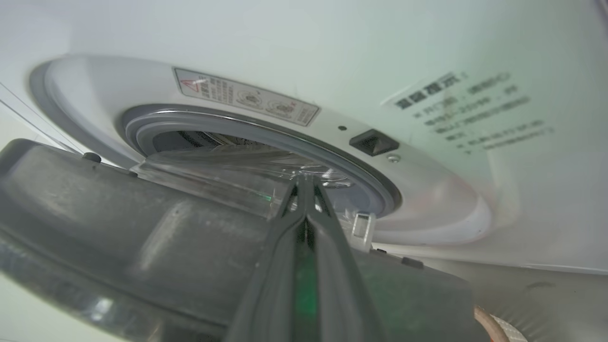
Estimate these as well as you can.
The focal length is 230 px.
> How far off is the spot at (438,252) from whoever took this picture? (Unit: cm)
roughly 43.6 centimetres
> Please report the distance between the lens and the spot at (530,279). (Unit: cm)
roughly 40.0 centimetres
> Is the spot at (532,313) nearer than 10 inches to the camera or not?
no
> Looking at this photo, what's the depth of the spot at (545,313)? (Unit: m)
roughly 0.368 metres
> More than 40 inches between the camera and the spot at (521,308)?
no
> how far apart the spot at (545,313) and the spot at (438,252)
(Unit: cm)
roughly 19.0 centimetres
